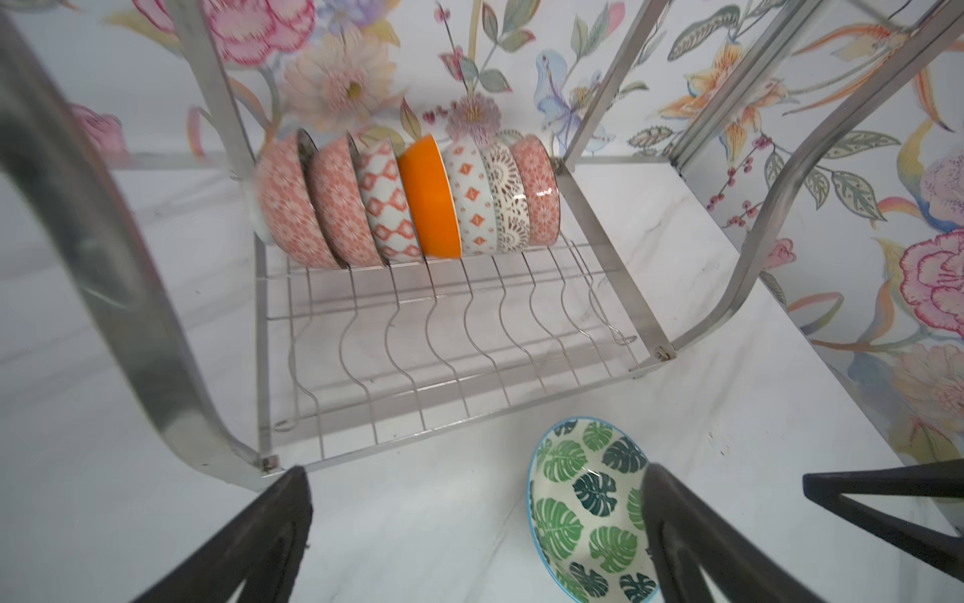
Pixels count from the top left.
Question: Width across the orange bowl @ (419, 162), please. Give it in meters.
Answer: I'd estimate 0.038 m.

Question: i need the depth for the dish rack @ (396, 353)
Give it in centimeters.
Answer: Looks like 33.7 cm.

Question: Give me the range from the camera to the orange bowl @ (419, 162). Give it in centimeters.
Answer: I'd estimate 28.9 cm.

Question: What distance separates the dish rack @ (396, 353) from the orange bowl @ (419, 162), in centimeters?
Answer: About 17.0 cm, straight-line.

